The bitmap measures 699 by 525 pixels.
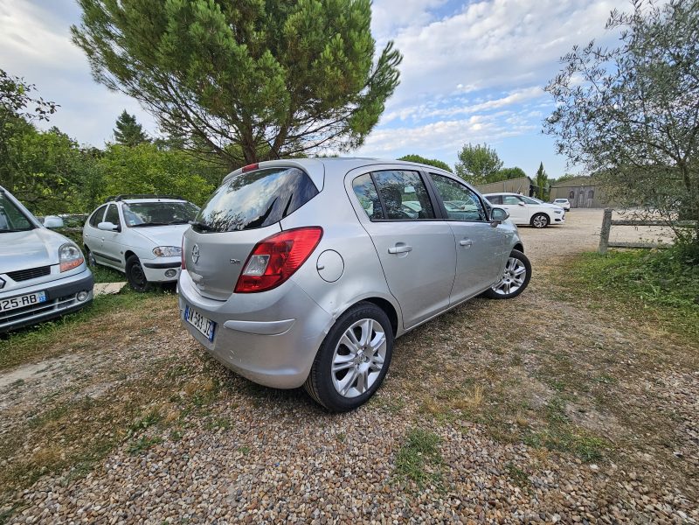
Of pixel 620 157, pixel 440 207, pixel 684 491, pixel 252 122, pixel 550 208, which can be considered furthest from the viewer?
pixel 550 208

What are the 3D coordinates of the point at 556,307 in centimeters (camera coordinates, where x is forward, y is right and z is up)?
(377, 251, -55)

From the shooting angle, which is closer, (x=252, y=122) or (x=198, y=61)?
(x=198, y=61)

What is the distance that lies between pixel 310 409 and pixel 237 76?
729cm

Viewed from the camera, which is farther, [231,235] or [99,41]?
[99,41]

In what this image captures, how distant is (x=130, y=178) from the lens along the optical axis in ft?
24.0

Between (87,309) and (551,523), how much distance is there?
501 cm

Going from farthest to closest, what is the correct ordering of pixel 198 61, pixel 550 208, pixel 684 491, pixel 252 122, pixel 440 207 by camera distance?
pixel 550 208 > pixel 252 122 > pixel 198 61 > pixel 440 207 > pixel 684 491

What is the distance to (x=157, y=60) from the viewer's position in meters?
6.86

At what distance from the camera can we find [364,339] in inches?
79.2

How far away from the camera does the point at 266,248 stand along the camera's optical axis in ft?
5.51

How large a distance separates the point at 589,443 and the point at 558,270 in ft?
15.3

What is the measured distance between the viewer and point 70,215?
24.0 ft

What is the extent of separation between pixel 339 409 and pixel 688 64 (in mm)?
5482

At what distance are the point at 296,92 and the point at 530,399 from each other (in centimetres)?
844

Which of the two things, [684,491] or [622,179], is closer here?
[684,491]

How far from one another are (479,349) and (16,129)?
9078 mm

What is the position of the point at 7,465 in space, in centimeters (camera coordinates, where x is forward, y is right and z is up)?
(165, -182, -108)

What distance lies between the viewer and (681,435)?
1.76 meters

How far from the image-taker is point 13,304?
2928mm

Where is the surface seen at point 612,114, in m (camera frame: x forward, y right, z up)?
(4.38, 3.70, 2.09)

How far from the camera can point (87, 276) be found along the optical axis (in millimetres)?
3680

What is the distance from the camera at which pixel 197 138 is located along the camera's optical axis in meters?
8.89
